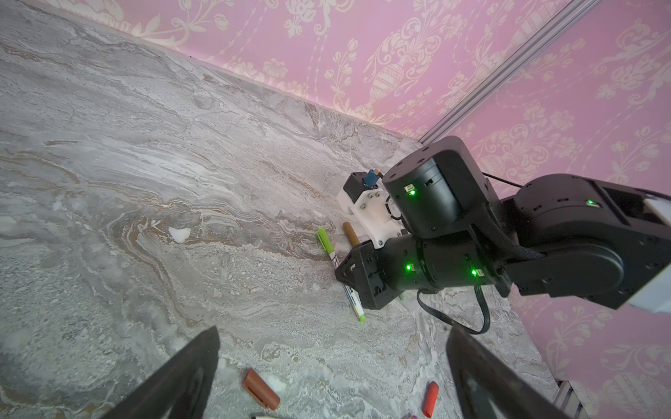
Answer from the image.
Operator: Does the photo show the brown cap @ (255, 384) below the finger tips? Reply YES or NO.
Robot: YES.
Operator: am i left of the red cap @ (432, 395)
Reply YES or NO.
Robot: YES
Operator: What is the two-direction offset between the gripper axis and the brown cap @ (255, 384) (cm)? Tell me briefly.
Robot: Shift 7.5cm to the left and 15.8cm down.
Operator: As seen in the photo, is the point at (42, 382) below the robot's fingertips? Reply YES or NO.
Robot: YES.
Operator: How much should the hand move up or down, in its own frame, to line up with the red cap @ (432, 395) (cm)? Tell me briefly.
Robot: You'd move 28.4cm down.
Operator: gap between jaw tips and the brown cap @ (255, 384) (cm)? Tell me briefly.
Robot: roughly 18.7cm
